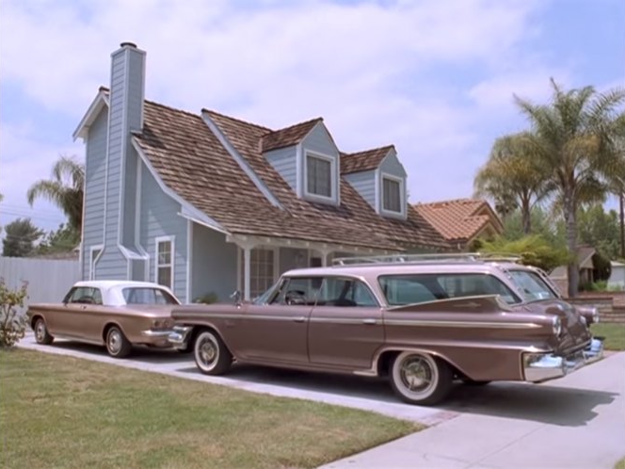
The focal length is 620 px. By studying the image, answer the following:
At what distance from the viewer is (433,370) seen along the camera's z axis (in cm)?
763

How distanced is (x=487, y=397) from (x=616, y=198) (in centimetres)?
2310

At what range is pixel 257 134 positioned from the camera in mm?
19956

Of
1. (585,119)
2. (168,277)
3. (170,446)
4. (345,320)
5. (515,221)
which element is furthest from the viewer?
(515,221)

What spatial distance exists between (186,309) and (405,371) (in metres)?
3.86

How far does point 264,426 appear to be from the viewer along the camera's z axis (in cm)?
622

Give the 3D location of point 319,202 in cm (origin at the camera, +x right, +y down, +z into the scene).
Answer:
(21, -95, 1864)

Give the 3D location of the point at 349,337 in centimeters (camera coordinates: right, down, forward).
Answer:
(49, 136, 821)

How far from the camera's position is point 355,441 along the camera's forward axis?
18.9ft

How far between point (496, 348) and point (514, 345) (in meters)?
0.21

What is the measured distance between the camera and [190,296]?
14348 millimetres

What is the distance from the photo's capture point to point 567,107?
24.2 m

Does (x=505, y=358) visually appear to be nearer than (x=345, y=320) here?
Yes

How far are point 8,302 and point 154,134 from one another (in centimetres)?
893

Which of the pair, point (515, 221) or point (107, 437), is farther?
point (515, 221)

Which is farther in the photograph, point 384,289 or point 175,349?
point 175,349

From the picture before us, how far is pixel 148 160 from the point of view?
49.5 ft

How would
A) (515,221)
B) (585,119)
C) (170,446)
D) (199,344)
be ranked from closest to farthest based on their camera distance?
(170,446)
(199,344)
(585,119)
(515,221)

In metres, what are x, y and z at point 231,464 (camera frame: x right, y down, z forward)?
(-0.65, 1.84, 4.97)

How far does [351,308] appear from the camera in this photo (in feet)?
27.6

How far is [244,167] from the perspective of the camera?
17878mm

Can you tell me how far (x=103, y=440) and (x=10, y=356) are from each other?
2.10m

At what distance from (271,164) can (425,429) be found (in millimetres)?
13082
